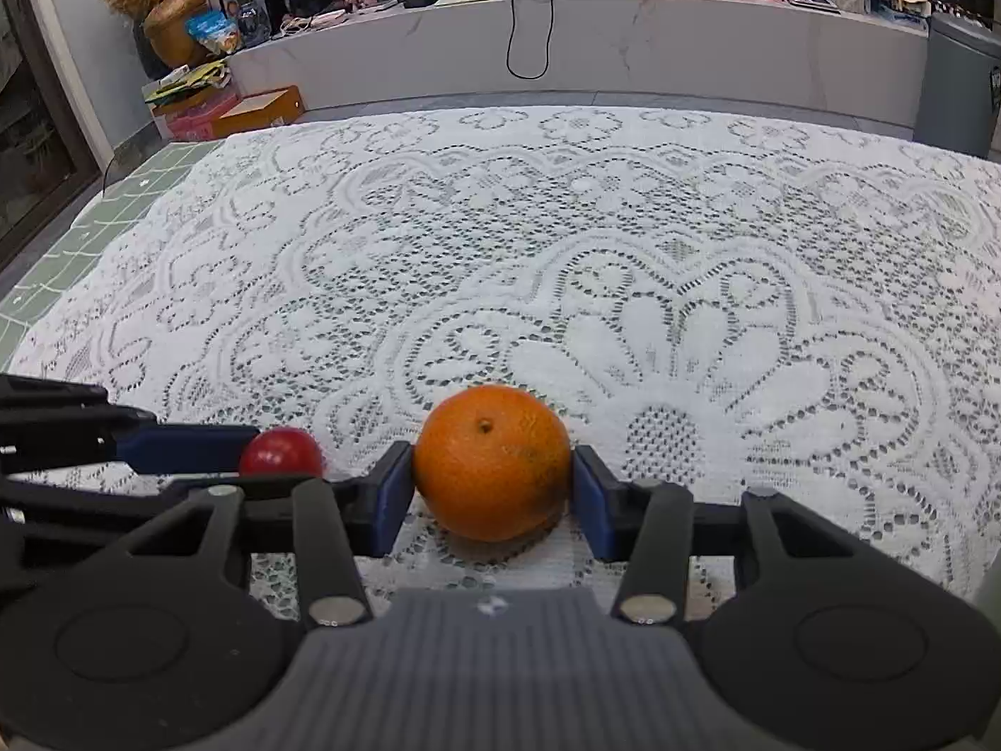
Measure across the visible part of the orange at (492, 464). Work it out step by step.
Real span ≈ 4.4 cm
Edges: (492, 384), (492, 545)
Span in pixels = 545 - 384 = 161 px
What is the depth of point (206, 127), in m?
1.734
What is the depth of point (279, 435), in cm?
17.1
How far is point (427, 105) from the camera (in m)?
1.599
